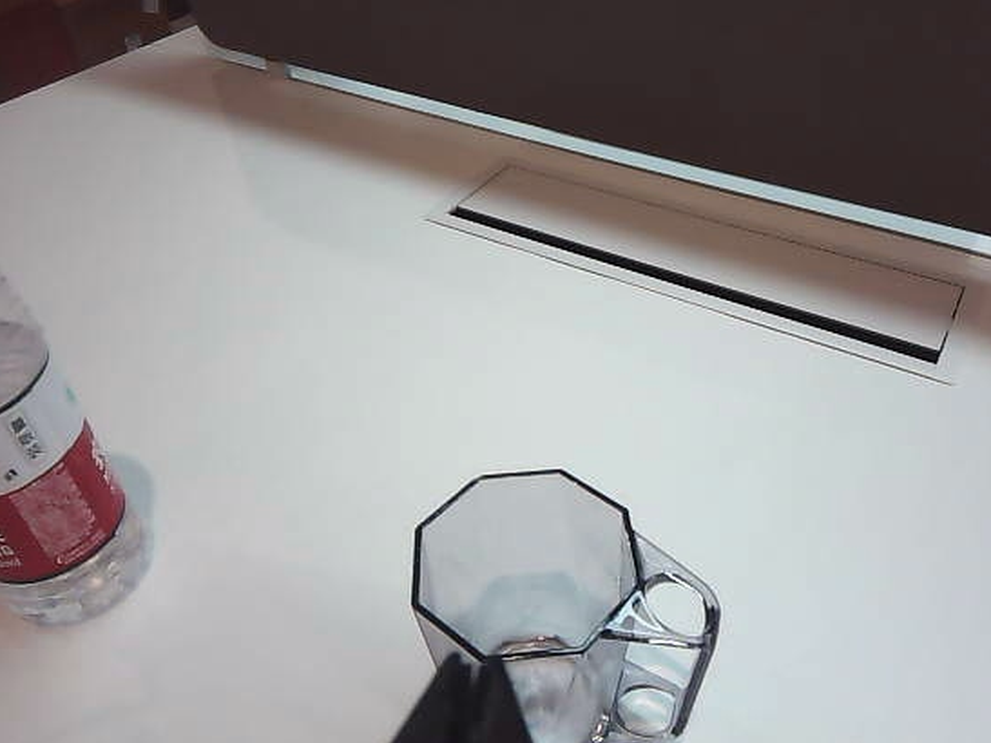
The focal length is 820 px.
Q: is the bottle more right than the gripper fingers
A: No
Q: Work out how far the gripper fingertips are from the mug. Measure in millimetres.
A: 254 mm
